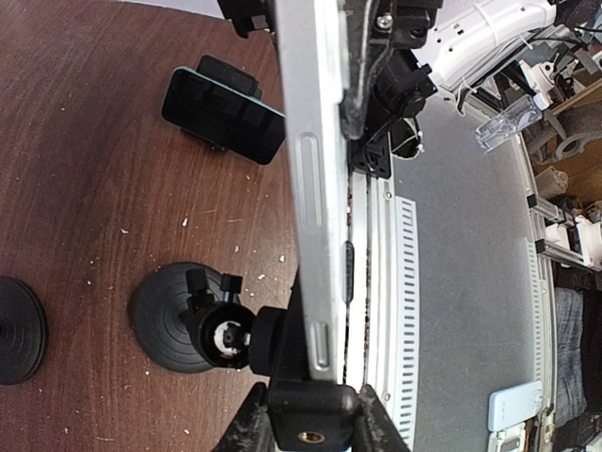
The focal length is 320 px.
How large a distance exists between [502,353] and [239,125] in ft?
1.780

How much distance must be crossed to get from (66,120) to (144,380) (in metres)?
0.323

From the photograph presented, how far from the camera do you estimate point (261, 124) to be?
0.327 metres

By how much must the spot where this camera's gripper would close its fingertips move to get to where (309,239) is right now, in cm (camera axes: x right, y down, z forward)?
(-0.1, -5.2, -2.6)

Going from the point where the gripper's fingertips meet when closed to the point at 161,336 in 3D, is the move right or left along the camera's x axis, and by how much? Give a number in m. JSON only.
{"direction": "left", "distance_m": 0.146}

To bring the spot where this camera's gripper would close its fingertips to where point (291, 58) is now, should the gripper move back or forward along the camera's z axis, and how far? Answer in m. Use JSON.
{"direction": "back", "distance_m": 0.040}

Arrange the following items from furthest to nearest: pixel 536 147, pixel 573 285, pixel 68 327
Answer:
pixel 536 147, pixel 573 285, pixel 68 327

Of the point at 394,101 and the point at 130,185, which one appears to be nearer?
the point at 130,185

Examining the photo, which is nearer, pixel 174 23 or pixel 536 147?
pixel 174 23

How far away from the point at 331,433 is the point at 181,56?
48.2 centimetres

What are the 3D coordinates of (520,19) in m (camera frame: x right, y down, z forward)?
(0.245, -0.251, 0.251)

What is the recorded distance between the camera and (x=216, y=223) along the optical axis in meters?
0.343

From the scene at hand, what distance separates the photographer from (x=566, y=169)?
77.86 inches

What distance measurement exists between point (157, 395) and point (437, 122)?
0.624m

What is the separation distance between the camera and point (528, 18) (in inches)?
9.67

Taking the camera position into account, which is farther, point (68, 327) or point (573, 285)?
point (573, 285)

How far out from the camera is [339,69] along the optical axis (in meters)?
0.067

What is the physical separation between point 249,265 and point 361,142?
0.785ft

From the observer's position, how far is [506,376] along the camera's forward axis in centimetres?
44.7

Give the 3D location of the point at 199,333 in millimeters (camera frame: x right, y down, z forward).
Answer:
(-41, 37, 111)

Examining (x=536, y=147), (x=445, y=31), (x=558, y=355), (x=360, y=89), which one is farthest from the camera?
(x=536, y=147)

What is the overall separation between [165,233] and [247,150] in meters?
0.133

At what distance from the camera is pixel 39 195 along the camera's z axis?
10.47 inches

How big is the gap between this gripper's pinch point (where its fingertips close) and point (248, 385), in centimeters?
24.5

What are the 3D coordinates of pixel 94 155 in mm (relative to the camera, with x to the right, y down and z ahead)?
(-251, -93, 304)

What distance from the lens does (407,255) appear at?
1.411 feet

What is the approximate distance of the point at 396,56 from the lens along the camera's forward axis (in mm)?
337
